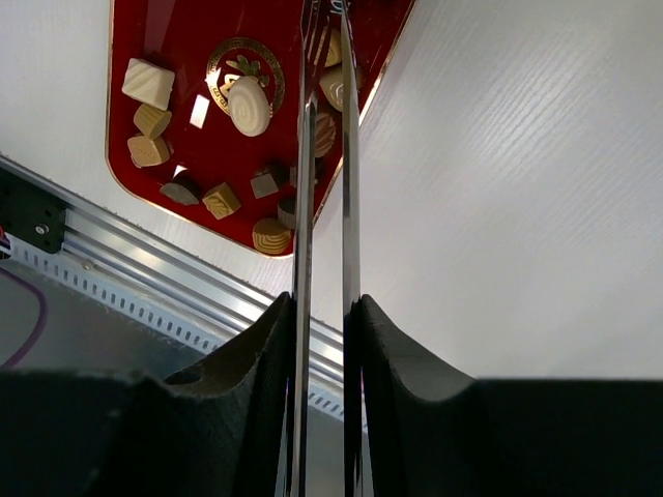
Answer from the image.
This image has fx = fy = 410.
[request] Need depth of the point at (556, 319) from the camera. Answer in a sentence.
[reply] The z-distance from the camera to the point at (556, 319) is 33.1cm.
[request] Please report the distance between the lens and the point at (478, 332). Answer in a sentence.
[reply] The point at (478, 332) has a depth from the camera of 35.7cm.
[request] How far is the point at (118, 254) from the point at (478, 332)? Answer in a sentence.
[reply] In the real scene, the point at (118, 254) and the point at (478, 332) are separated by 34.6cm, point to point.
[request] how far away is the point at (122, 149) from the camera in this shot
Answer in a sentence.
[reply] The point at (122, 149) has a depth from the camera of 30.9cm.
